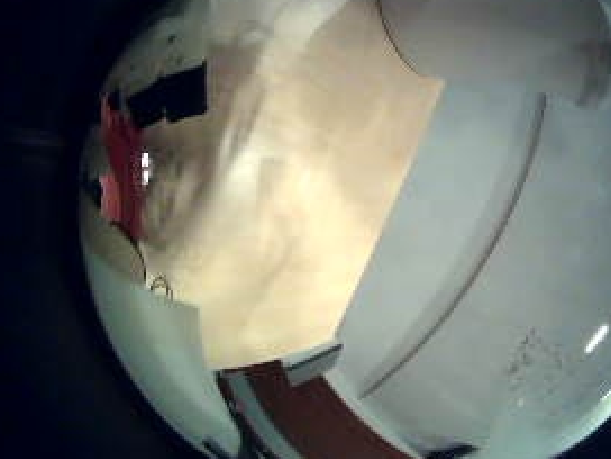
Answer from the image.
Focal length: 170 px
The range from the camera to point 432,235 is 0.538 m.
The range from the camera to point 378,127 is 0.152 m.
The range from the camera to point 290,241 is 0.196 m.
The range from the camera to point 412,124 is 0.162 m.
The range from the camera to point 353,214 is 0.209 m.
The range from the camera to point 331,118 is 0.135 m.
